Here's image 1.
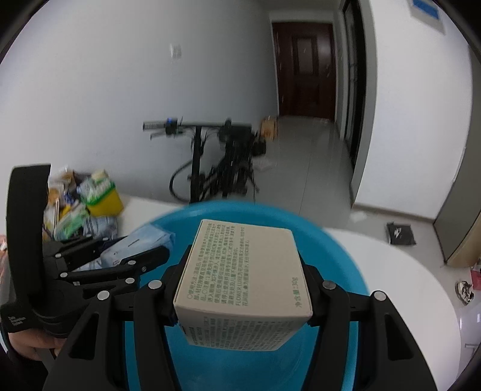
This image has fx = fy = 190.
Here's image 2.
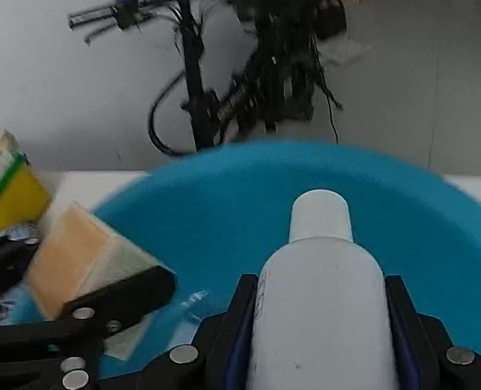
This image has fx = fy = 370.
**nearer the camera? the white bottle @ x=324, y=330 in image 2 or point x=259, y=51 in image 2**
The white bottle @ x=324, y=330 in image 2

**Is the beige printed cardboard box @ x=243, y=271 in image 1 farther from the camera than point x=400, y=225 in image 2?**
No

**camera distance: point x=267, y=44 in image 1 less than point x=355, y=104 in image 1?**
No

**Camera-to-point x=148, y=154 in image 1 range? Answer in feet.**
~3.1 ft

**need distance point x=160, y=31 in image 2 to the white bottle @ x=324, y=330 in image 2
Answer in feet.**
~4.1 ft

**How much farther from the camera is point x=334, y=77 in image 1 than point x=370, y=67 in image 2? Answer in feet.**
3.1 ft

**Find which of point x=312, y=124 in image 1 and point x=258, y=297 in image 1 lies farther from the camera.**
Point x=312, y=124 in image 1

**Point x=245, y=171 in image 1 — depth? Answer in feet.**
~5.0 ft

